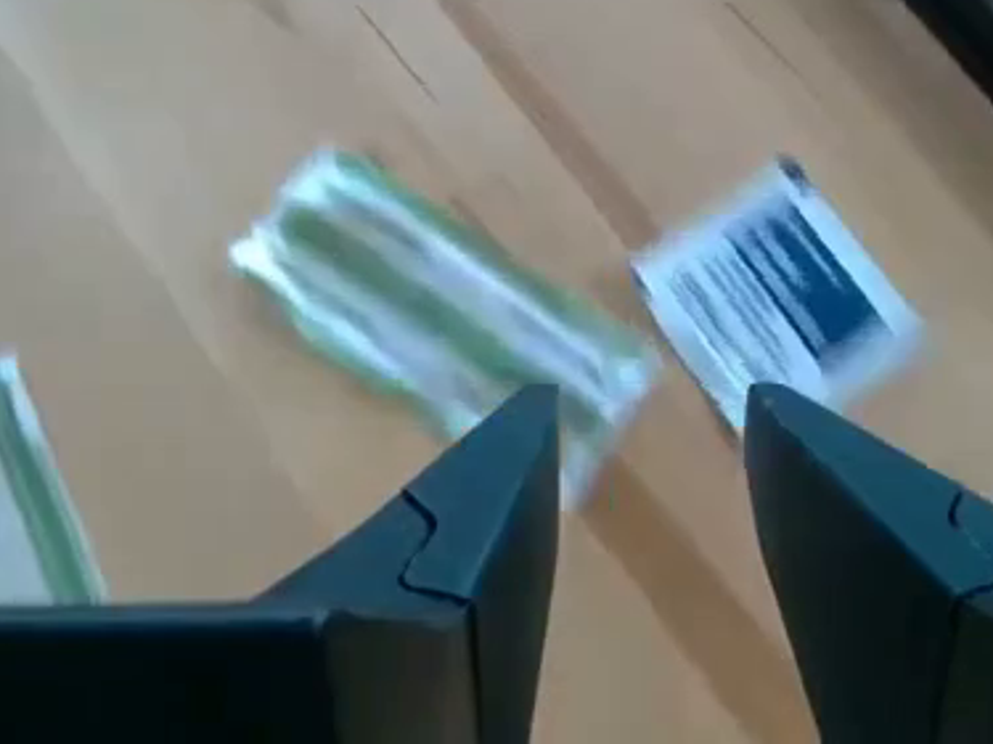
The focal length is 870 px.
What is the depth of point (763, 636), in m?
0.18
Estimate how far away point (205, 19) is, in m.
0.20
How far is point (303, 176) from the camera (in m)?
0.19
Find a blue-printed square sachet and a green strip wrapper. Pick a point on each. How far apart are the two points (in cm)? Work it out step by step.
Blue-printed square sachet: at (774, 295), depth ≈ 19.4 cm
Green strip wrapper: at (435, 308), depth ≈ 18.7 cm
Difference in the image plane ≈ 7.5 cm
Depth difference = 19.4 - 18.7 = 0.7 cm
Straight-line distance = sqrt(difference in the image plane^2 + depth difference^2) = sqrt(7.5^2 + 0.7^2) = 7.5 cm
